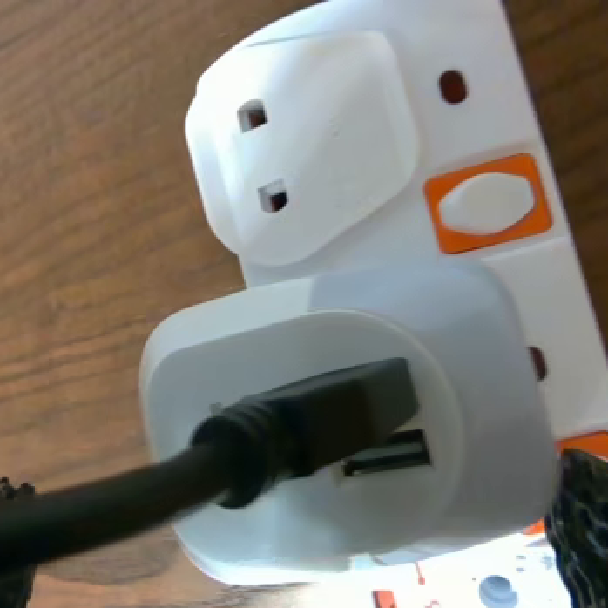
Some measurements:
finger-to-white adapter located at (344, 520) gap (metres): 0.017
